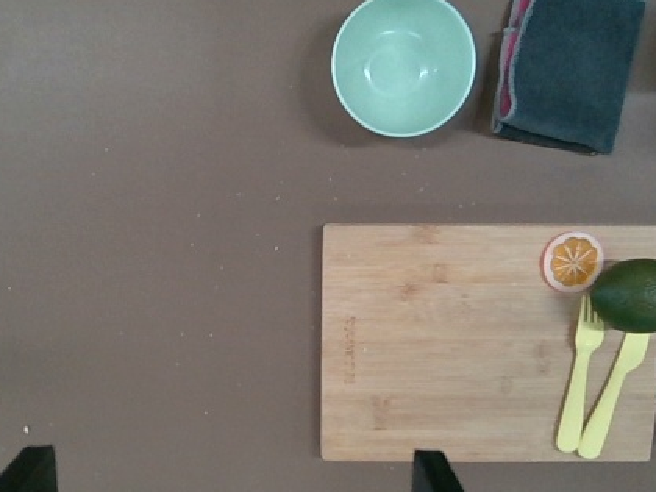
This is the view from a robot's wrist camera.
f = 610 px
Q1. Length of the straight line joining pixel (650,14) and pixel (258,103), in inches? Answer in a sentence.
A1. It comes to 14.3 inches.

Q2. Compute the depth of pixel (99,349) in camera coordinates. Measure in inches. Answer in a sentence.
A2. It's 23.3 inches away.

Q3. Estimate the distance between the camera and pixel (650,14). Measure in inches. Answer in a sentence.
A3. It's about 22.3 inches away.

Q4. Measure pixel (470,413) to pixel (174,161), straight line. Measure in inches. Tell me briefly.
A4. About 14.9 inches apart.

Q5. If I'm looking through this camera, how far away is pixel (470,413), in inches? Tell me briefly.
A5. 24.0 inches from the camera.

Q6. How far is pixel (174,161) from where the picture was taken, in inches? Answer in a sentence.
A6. It's about 22.2 inches away.

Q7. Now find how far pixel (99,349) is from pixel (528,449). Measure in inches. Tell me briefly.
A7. Estimated: 17.4 inches.

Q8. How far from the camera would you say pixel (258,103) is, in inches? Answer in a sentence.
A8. It's roughly 22.1 inches from the lens.

